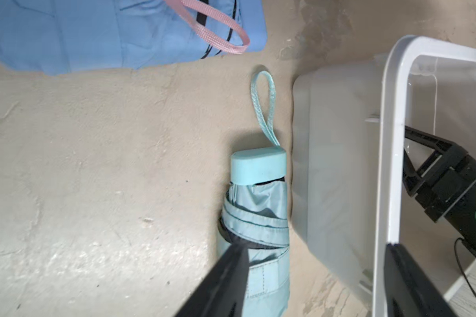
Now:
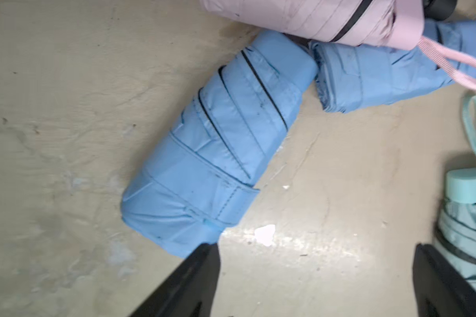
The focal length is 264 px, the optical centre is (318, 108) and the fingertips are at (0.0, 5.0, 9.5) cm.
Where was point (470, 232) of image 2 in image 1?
[249, 216]
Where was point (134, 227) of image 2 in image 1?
out of view
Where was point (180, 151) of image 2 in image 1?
out of view
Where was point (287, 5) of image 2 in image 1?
out of view
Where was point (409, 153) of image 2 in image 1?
[183, 133]
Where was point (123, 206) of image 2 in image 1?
out of view
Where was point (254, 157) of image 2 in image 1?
out of view
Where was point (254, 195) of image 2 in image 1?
out of view
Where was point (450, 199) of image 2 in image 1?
[233, 182]
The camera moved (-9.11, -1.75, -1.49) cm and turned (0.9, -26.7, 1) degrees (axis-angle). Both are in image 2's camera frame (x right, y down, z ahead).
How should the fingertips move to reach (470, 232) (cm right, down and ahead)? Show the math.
Match in image 1: (249, 216)
Lens distortion: small
Corrected for the turn = (249, 216) rotated by (-0.9, 26.7, -1) degrees = (376, 220)
Disparity in x = 376 - 470 = -94 px
Pixels from centre = 376 - 318 = 58 px
Depth = (focal length · move right - pixels from centre · move ahead) / disparity = (264 · (-9.11) - 58 · (-1.49)) / (-94) = (-2405.04 - (-86.42)) / (-94) = -2318.62 / (-94) = 24.7 cm
Right of the camera ≈ 14.3 cm
Down from the camera ≈ 11.0 cm
Offset = (right, down, depth) - fingertips = (14.3, 11.0, 24.7) - (0.0, 5.0, 9.5) = (14.3, 6.0, 15.2) cm
Between the fingers? no
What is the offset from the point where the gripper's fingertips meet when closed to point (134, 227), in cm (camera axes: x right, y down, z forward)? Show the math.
Match in image 1: out of view, so can't triangulate
Depth ≈ 16.4 cm
Right of the camera ≈ -11.5 cm
Down from the camera ≈ 7.0 cm
Offset = (right, down, depth) - fingertips = (-11.5, 7.0, 16.4) - (0.0, 5.0, 9.5) = (-11.5, 2.0, 6.9) cm
Between the fingers? no
